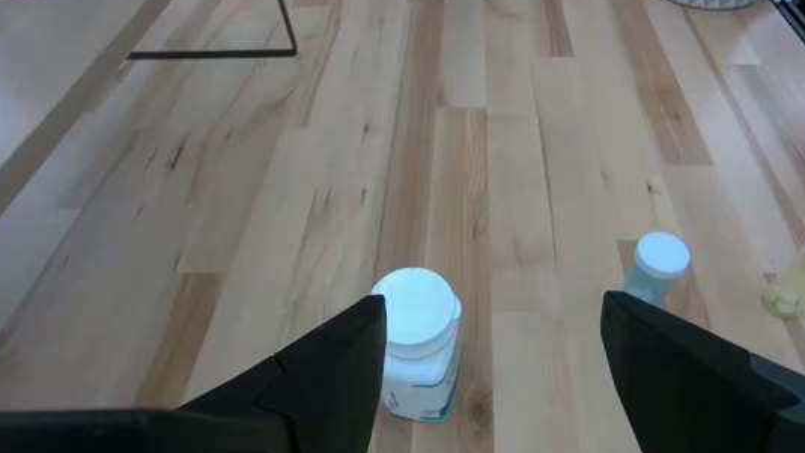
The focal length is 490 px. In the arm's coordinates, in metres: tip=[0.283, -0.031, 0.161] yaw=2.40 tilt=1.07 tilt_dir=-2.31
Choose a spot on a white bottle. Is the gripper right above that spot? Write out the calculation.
White bottle: pixel (416, 342)
Going straight down, the gripper lands: below the picture
Error right in the picture ≈ -0.024 m
Error up in the picture ≈ 0.041 m
Picture right, in the arm's axes = (cos(yaw), sin(yaw)) = (cos(2.40), sin(2.40)) = (-0.737, 0.675)
Picture up, in the arm's axes = (-sin(yaw), cos(yaw)) = (-0.675, -0.737)
Move = error right * picture right + error up * picture up = -0.024 * (-0.737, 0.675) + 0.041 * (-0.675, -0.737) = (-0.010, -0.046) m
New position = tip + move = (0.283, -0.031) + (-0.010, -0.046) = (0.273, -0.077) m
Length of the move = sqrt((-0.010)^2 + (-0.046)^2) = 0.047 m
Lined up (within 0.02 m)? 0.047 >= 0.02, so no
